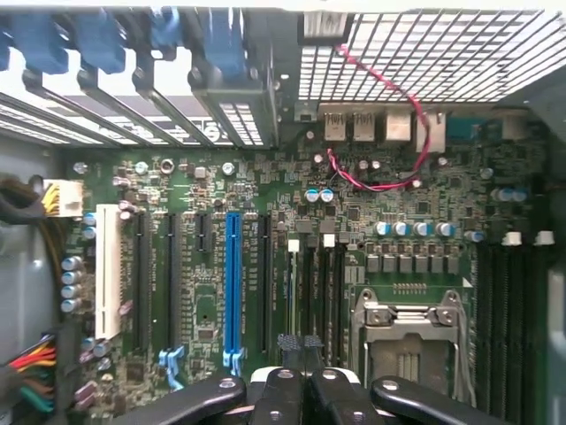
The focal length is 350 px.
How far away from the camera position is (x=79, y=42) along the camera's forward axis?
0.112m

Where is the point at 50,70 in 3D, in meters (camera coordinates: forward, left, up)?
(0.120, 0.081, 0.051)

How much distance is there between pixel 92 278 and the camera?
234 millimetres

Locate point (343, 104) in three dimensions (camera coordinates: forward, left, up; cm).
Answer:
(19.6, -3.5, 6.3)

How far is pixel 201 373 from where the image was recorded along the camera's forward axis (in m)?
0.234

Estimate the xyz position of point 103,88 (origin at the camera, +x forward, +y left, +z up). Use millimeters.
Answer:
(128, 66, 48)

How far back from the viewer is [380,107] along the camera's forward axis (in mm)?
200

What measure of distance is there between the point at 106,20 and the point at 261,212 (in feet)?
0.471

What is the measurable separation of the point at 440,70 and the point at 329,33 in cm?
7.9

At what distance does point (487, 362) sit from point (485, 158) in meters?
0.136

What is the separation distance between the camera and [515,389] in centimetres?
22.8

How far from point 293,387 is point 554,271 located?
0.223 metres

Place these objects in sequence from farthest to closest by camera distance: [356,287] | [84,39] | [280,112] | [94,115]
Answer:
[356,287] → [280,112] → [94,115] → [84,39]

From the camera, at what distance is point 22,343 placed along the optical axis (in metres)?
0.208

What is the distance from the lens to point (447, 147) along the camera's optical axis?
0.231 metres

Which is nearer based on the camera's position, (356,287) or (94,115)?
(94,115)

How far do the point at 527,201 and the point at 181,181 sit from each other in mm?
232

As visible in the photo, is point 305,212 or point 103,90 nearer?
point 103,90

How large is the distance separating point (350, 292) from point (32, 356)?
0.194 meters

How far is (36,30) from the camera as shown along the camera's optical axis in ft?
0.362

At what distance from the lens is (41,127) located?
18.3 cm

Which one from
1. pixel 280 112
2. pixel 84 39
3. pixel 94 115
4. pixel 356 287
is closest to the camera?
pixel 84 39
